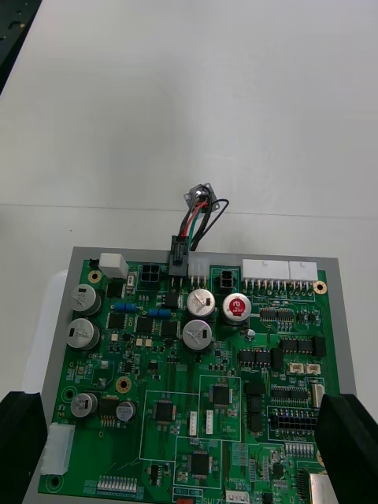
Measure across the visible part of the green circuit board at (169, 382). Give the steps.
Real span ≈ 17.4 cm
Edges: (60, 377), (339, 392)
Span in the image = √((339 − 60)² + (392 − 377)²) = 279 px
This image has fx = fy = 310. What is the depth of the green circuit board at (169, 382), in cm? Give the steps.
Depth = focal length × real span / span in the image = 310 × 17.4 / 279 = 19.3 cm
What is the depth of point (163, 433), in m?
0.18
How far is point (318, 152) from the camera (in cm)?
43.7
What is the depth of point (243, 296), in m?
0.20
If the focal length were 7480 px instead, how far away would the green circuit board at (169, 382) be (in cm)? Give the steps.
Depth = focal length × real span / span in the image = 7480 × 17.4 / 279 = 466.5 cm
